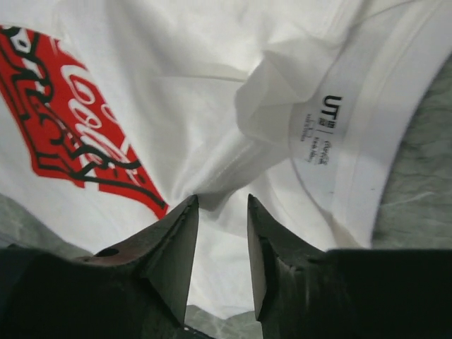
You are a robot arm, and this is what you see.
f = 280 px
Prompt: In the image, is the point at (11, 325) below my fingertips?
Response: Yes.

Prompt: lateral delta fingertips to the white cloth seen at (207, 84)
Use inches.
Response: Left 0.4 in.

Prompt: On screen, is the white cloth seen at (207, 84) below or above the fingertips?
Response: Above.

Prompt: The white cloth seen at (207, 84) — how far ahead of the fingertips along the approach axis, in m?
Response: About 0.070 m.

